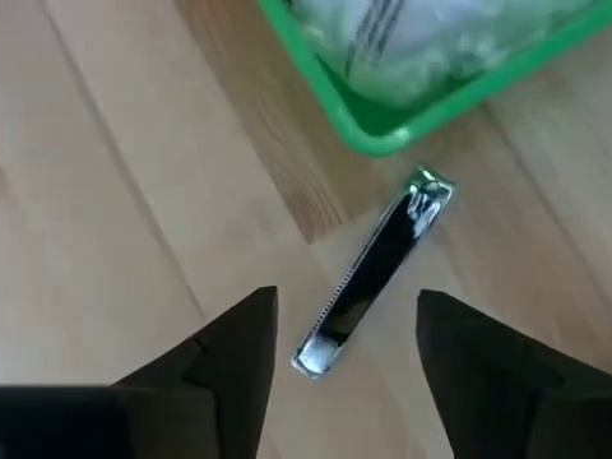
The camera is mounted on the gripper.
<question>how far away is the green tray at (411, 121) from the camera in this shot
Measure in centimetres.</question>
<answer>Somewhere near 8 cm.</answer>
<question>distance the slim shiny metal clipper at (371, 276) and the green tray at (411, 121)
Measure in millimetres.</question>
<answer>That's roughly 66 mm.</answer>
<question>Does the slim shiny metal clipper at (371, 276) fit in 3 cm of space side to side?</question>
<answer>yes</answer>
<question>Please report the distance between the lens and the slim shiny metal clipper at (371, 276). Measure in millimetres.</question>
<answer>Somewhere near 139 mm.</answer>
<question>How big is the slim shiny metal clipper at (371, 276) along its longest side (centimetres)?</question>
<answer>Best guess, 8 cm.</answer>
